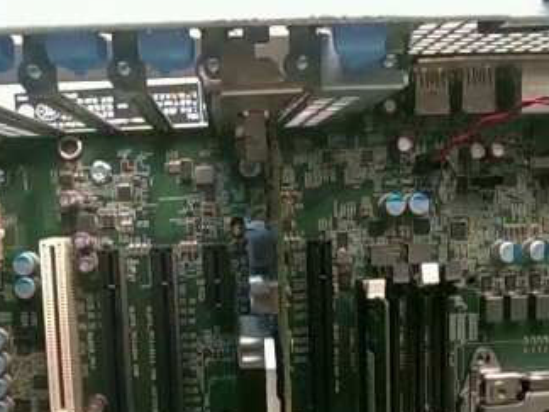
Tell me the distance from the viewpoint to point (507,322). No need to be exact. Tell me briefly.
It's roughly 11 inches from the lens.
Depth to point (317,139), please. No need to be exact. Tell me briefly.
Looks like 11 inches.
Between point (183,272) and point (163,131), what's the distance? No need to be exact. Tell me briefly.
Straight line: 2 inches.
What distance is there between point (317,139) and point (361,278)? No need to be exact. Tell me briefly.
That's roughly 2 inches.
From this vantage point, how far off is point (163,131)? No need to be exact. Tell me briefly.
The depth is 10 inches.
